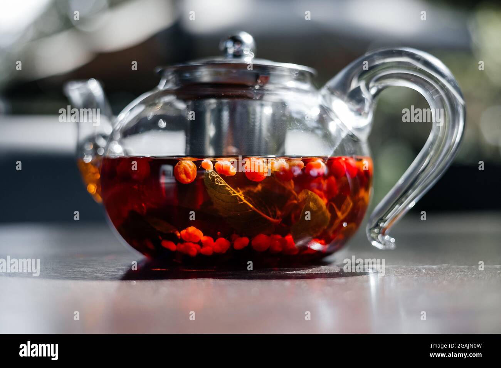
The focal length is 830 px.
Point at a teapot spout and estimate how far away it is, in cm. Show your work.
Position in the image: (89, 129)
Opposite edges: (86, 81), (96, 201)
Size in the image = √((96 - 86)² + (201 - 81)²) = 120 px
Physical size ≈ 6.8 cm
Depth = focal length × physical size / size in the image = 830 × 6.8 / 120 = 47.0 cm
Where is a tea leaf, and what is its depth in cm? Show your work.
Position in the image: (240, 206)
Opposite edges: (203, 180), (272, 228)
Size in the image = √((272 - 203)² + (228 - 180)²) = 84 px
Physical size ≈ 3.8 cm
Depth = focal length × physical size / size in the image = 830 × 3.8 / 84 = 37.5 cm
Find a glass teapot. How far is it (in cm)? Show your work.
Position in the image: (257, 155)
Opposite edges: (85, 176), (461, 131)
Size in the image = √((461 - 85)² + (176 - 131)²) = 379 px
Physical size ≈ 18.0 cm
Depth = focal length × physical size / size in the image = 830 × 18.0 / 379 = 39.4 cm
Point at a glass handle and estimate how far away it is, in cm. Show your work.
Position in the image: (441, 136)
Opposite edges: (394, 246), (397, 50)
Size in the image = √((397 - 394)² + (246 - 50)²) = 196 px
Physical size ≈ 9.5 cm
Depth = focal length × physical size / size in the image = 830 × 9.5 / 196 = 40.2 cm
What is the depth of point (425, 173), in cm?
39.7
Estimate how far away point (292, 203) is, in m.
0.382
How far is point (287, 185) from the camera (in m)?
0.381
